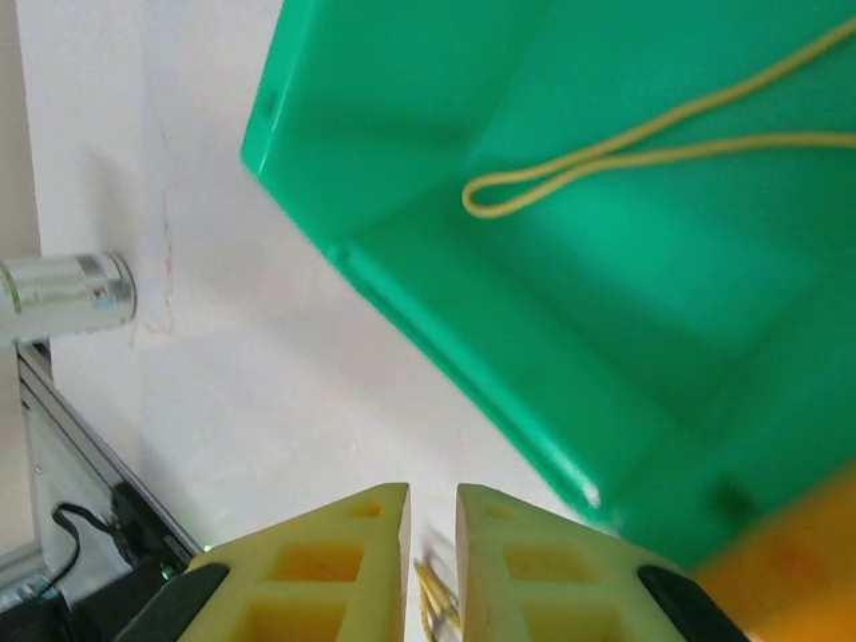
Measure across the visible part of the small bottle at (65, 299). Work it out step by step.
Actual size ≈ 4.5 cm
Opposite edges: (62, 257), (69, 332)
Apparent size = √((69 - 62)² + (332 - 257)²) = 75 px
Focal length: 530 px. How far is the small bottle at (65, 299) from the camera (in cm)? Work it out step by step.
Distance = focal length · actual size / apparent size = 530 · 4.5 / 75 = 31.8 cm
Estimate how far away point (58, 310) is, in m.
0.306
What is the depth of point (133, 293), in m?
0.340
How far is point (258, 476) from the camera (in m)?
0.296
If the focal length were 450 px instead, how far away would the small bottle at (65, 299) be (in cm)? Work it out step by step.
Distance = focal length · actual size / apparent size = 450 · 4.5 / 75 = 27.0 cm
